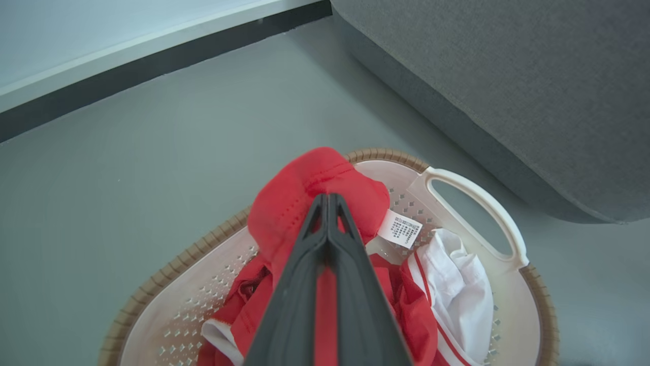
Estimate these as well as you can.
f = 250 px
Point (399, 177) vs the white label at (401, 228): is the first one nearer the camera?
no
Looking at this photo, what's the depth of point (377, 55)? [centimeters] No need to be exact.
39 centimeters
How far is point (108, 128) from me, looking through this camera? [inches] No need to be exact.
14 inches
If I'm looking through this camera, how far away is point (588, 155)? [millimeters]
241 millimeters
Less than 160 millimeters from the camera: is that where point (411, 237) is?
no
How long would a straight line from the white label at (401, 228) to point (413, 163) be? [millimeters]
64 millimeters
